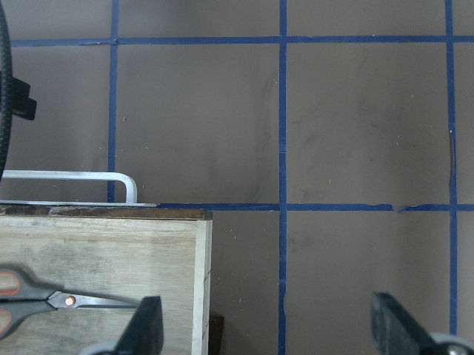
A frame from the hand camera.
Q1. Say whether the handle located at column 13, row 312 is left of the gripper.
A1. yes

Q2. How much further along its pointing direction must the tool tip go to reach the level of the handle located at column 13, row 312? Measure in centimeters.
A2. 18.0 centimeters along the approach axis.

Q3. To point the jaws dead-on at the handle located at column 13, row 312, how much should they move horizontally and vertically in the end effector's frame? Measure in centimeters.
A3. It's 24.6 centimeters left and 10.0 centimeters down.

